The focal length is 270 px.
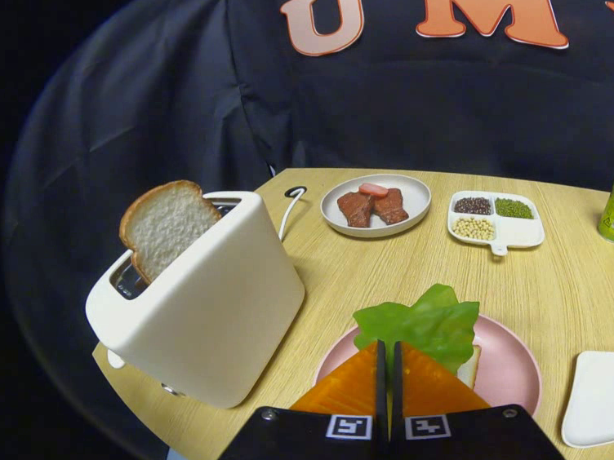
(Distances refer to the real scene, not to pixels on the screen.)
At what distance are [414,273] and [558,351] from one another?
0.704ft

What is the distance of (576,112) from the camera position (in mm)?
311

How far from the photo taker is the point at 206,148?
852 millimetres

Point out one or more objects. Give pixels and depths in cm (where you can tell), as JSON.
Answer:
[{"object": "round pink plate", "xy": [510, 373], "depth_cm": 15.4}, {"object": "crinkled green lettuce leaf", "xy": [424, 325], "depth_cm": 13.1}, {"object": "bread slice", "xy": [469, 364]}]

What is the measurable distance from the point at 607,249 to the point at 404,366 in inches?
17.06

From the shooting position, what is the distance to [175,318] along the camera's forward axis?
0.168m

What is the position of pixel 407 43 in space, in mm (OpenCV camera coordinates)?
(195, -540, 476)

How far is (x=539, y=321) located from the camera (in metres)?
0.193

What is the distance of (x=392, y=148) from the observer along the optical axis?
709 mm

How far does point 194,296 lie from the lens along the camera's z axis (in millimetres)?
184

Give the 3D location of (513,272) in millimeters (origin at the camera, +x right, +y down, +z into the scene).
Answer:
(260, 65, 265)

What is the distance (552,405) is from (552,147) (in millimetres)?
639

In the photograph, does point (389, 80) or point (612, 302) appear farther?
point (389, 80)

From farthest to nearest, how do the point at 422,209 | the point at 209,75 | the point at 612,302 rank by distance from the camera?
the point at 209,75, the point at 422,209, the point at 612,302

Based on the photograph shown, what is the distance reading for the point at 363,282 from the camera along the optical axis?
33.2cm

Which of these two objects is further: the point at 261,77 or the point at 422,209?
the point at 261,77

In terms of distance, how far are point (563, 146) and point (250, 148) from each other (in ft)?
3.211

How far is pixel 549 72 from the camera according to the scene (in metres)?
0.303
